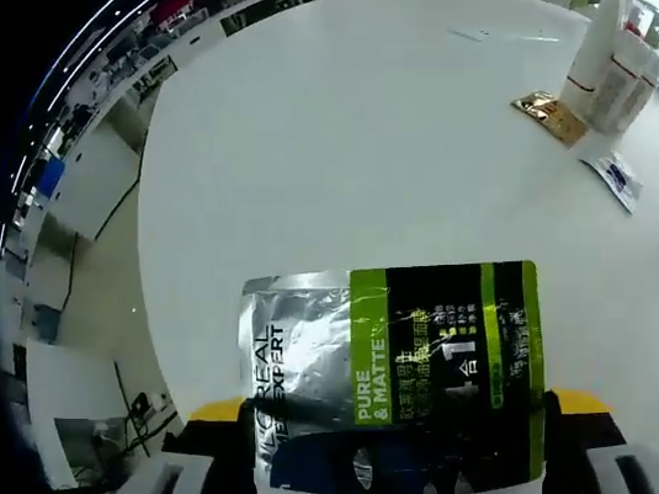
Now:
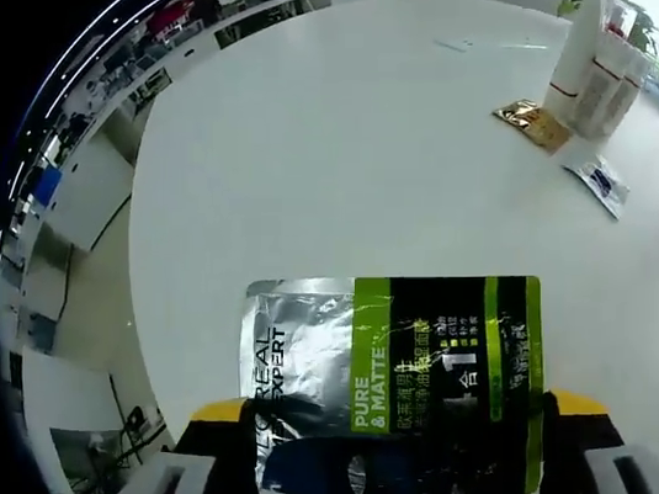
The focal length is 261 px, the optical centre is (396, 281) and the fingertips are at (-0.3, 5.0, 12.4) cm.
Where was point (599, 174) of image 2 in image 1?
[614, 169]
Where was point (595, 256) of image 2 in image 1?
[609, 250]
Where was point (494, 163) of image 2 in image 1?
[513, 153]
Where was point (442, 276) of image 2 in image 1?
[438, 264]
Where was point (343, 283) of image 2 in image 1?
[338, 277]
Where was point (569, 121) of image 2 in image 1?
[585, 115]
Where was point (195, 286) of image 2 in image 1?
[194, 279]
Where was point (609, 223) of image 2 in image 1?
[623, 217]
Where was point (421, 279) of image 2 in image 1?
[417, 268]
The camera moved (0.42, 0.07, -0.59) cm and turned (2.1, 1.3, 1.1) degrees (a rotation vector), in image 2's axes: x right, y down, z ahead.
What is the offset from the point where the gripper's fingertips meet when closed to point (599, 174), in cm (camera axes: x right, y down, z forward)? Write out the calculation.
Same point in image 1: (614, 169)
Lens distortion: too large to triangulate
Depth ≈ 16.2 cm
Right of the camera ≈ 17.8 cm
Down from the camera ≈ -9.4 cm
From the fingertips = (right, down, depth) - fingertips = (17.8, -9.4, 16.2) - (-0.3, 5.0, 12.4) = (18.1, -14.4, 3.8) cm
Between the fingers? no
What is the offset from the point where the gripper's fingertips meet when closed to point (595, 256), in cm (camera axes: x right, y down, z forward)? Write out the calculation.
Same point in image 1: (609, 250)
Lens distortion: too large to triangulate
Depth ≈ 13.9 cm
Right of the camera ≈ 13.6 cm
Down from the camera ≈ -1.7 cm
From the fingertips = (right, down, depth) - fingertips = (13.6, -1.7, 13.9) - (-0.3, 5.0, 12.4) = (13.9, -6.7, 1.5) cm
Between the fingers? no
